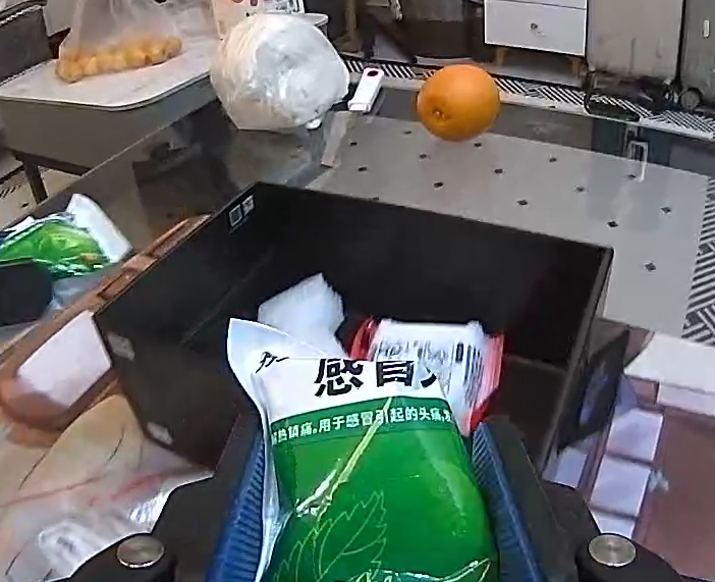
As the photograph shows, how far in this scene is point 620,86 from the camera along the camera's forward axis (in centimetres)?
177.3

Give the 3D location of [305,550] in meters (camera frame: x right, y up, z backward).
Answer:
(-0.009, -0.044, -0.099)

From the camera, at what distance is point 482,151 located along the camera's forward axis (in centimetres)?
49.0

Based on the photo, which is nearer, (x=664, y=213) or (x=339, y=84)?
(x=664, y=213)

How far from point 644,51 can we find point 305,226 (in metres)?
1.77

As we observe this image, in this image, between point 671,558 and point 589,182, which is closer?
point 671,558

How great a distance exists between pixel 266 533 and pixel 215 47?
1.23 m

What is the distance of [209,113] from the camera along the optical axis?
61.2 centimetres

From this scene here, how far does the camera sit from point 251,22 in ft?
1.76

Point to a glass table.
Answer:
[550,187]

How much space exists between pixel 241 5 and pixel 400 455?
123.2cm

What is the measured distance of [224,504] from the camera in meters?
0.09

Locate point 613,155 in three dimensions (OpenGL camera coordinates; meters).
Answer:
(0.210, 0.111, -0.475)

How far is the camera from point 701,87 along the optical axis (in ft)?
5.27

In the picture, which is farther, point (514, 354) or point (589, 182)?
point (589, 182)

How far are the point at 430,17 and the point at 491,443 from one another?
85.65 inches

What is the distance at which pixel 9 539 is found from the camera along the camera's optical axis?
22.9 cm

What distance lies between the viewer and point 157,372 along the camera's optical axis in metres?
0.23
